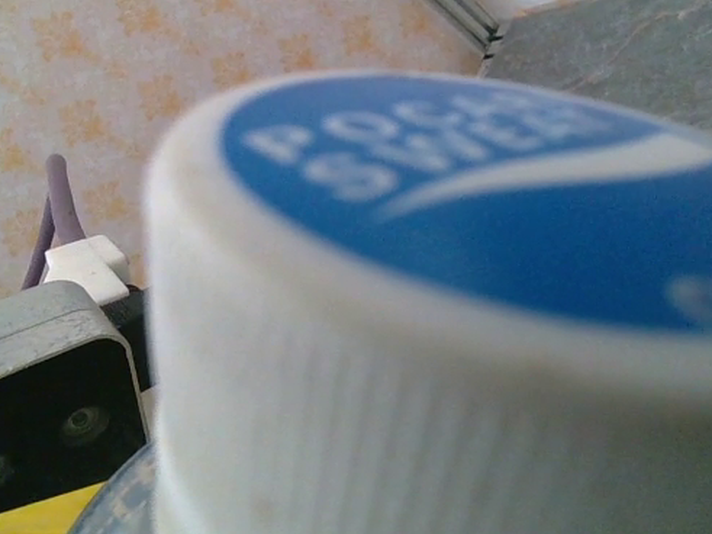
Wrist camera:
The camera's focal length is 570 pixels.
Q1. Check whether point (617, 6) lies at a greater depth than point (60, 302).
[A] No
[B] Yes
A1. B

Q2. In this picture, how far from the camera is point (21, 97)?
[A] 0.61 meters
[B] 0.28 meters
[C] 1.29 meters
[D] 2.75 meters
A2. A

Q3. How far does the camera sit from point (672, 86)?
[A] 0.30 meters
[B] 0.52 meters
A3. B

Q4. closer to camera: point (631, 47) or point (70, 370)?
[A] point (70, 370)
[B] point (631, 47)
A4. A

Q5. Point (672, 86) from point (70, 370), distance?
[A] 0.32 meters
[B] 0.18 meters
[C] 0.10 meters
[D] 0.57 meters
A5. D

